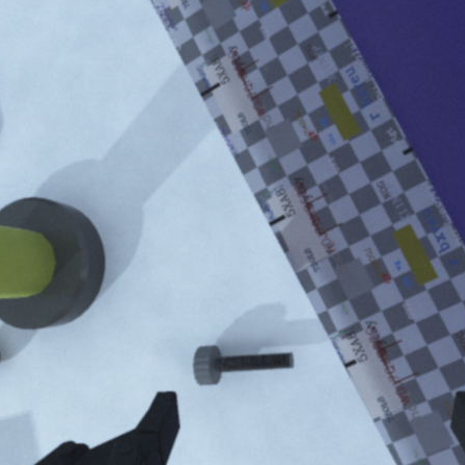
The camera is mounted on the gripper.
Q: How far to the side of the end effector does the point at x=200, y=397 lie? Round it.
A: left 6 cm
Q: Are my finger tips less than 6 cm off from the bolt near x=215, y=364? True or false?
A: false
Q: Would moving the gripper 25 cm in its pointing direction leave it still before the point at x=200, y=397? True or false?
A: false
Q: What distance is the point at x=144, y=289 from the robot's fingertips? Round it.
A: 17 cm
